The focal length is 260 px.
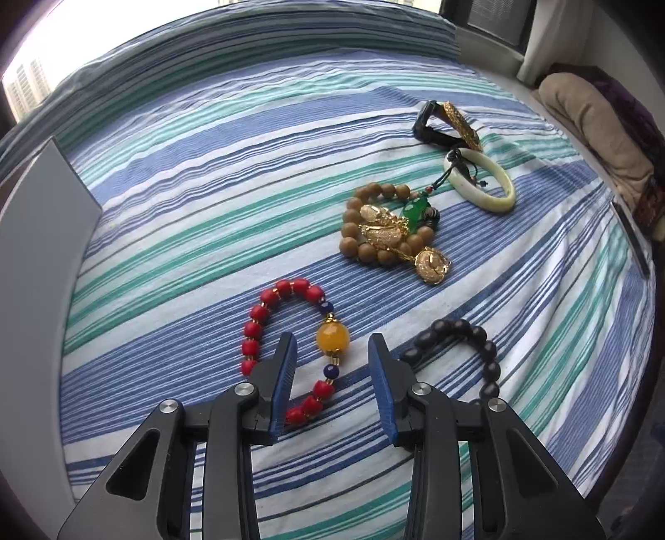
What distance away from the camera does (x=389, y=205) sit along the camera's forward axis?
7.05 inches

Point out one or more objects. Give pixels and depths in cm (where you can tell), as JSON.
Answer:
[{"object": "black bead bracelet", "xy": [465, 344]}, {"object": "beige cushion", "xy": [599, 124]}, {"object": "pale jade bangle", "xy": [482, 182]}, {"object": "white open box", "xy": [37, 257]}, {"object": "red bead bracelet", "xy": [266, 307]}, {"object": "yellow bead", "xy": [332, 338], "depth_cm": 12.2}]

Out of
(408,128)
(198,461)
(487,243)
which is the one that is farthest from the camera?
(408,128)

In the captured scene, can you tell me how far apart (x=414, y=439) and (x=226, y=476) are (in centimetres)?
5.3

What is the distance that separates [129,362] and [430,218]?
0.221m

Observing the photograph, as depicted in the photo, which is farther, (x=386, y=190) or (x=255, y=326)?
(x=386, y=190)

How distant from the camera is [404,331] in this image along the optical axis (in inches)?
5.43

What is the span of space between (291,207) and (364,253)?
6.2 centimetres

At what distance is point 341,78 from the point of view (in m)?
0.285

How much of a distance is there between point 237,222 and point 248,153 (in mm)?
79

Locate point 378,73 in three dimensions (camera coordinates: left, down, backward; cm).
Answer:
(-7.7, -32.1, -31.1)

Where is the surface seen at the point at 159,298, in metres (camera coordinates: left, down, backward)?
(0.109, 0.015, -0.138)

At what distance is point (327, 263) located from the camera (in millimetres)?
155

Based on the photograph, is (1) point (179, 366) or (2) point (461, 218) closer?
(1) point (179, 366)

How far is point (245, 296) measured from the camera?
0.143m

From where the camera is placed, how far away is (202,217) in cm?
16.7

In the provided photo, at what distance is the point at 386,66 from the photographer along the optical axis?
1.100 feet

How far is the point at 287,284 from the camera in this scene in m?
0.141
